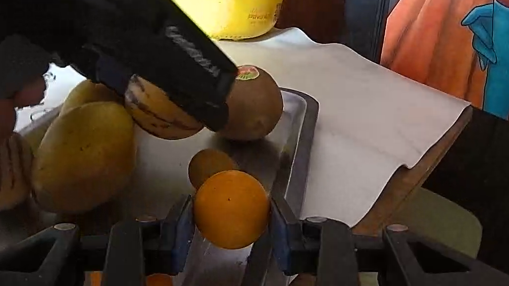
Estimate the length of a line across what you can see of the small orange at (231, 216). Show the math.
Actual span ≈ 3.0 cm
Edges: (231, 170), (231, 249)
Span in the image = 249 - 170 = 79 px
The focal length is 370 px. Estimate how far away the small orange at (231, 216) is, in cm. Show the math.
Distance from the camera = focal length · actual span / span in the image = 370 · 3.0 / 79 = 14.1 cm
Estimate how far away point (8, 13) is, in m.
0.107
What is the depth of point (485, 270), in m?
0.059
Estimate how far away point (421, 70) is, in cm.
69.2
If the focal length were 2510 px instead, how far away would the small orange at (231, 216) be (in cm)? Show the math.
Distance from the camera = focal length · actual span / span in the image = 2510 · 3.0 / 79 = 95.3 cm
